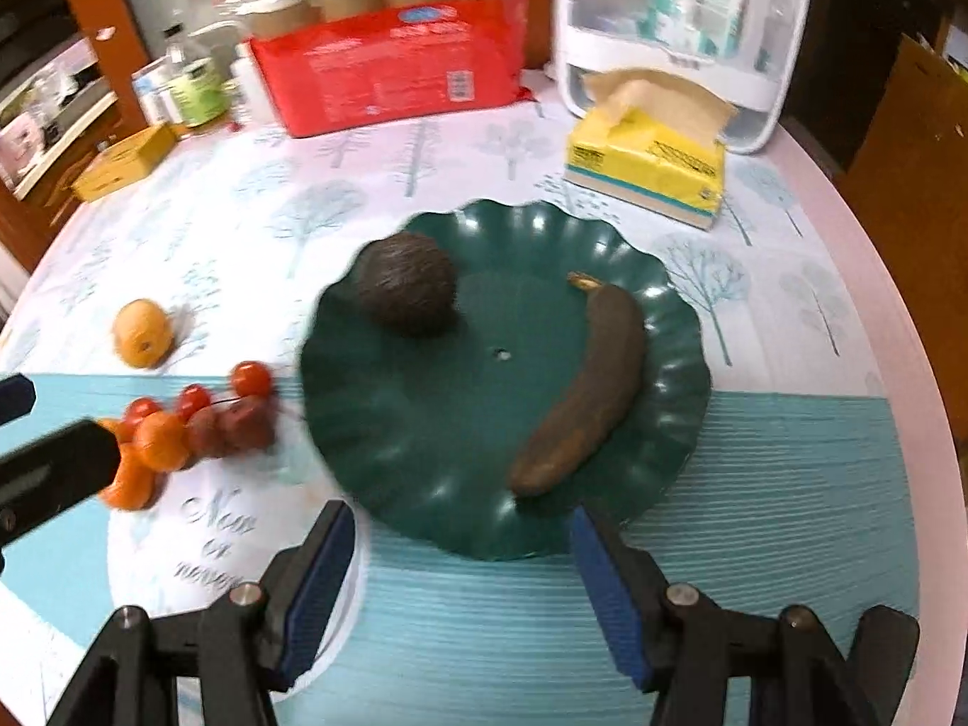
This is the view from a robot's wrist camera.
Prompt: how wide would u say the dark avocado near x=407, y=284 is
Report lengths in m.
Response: 0.056 meters

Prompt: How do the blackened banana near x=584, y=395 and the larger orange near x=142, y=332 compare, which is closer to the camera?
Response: The blackened banana

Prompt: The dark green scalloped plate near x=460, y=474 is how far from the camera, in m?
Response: 0.218 meters

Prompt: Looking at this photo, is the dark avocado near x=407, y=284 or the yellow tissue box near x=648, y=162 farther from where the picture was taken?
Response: The yellow tissue box

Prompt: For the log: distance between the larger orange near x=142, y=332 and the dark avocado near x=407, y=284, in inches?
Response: 8.1 inches

